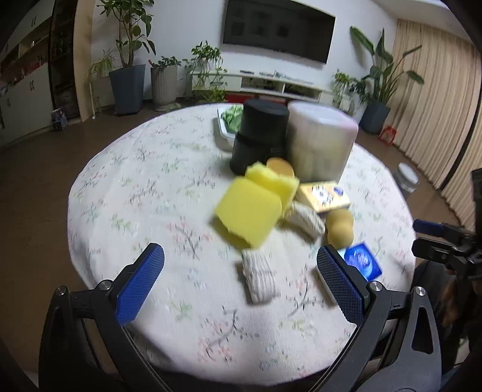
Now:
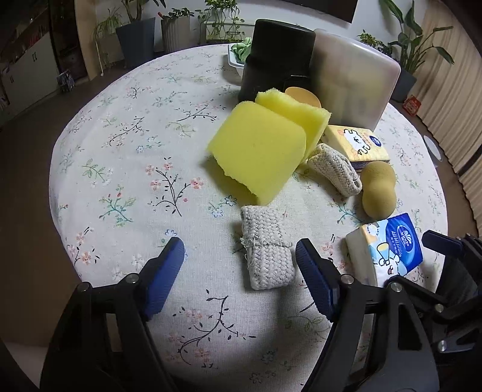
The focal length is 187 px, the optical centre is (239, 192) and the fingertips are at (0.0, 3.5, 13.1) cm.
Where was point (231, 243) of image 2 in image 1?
[235, 275]
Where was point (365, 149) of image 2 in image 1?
[329, 200]
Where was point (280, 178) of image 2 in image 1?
[265, 231]
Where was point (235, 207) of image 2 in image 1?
[236, 251]
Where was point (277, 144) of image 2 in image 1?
[262, 209]
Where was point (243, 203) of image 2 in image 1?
[242, 247]
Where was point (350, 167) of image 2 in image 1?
[315, 217]
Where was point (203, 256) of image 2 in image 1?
[217, 285]
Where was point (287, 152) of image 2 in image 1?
[270, 214]
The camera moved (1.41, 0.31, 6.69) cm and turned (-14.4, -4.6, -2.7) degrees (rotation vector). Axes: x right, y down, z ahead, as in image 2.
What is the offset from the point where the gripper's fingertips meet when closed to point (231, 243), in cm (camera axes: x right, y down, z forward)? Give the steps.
Same point in image 1: (235, 275)
Lens distortion: too large to triangulate
Estimated depth ~ 12.4 cm
Right of the camera = (x - centre x) * depth / focal length = (231 - 239) * 12.4 / 187 = -0.5 cm
Down from the camera = (y - centre y) * depth / focal length = (243 - 192) * 12.4 / 187 = 3.4 cm
From the fingertips = (right, down, depth) - fingertips = (-0.5, 3.4, 12.4) - (0.0, 3.5, 13.1) = (-0.5, -0.1, -0.7) cm
Between the fingers? yes
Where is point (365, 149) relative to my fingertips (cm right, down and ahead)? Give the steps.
Same point in image 1: (329, 200)
Lens distortion: too large to triangulate
Estimated depth ~ 15.7 cm
Right of the camera ~ 13.1 cm
Down from the camera ~ -4.5 cm
From the fingertips = (right, down, depth) - fingertips = (13.1, -4.5, 15.7) - (0.0, 3.5, 13.1) = (13.1, -8.0, 2.6) cm
Between the fingers? no
